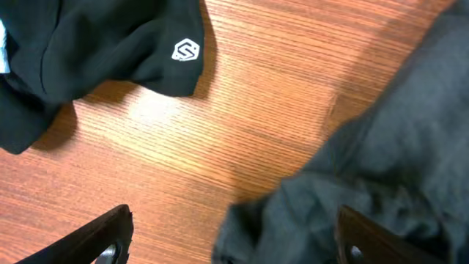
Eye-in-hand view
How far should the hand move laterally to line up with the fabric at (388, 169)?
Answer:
11.6 cm right
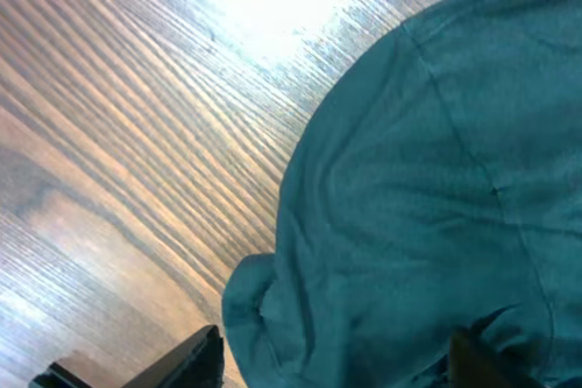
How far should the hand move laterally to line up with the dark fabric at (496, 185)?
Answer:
8.7 cm right
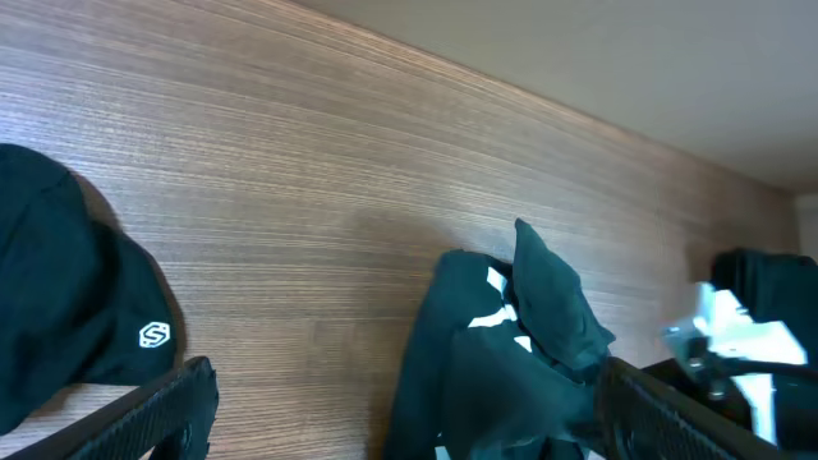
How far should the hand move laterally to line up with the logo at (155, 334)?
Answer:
16.8 cm left
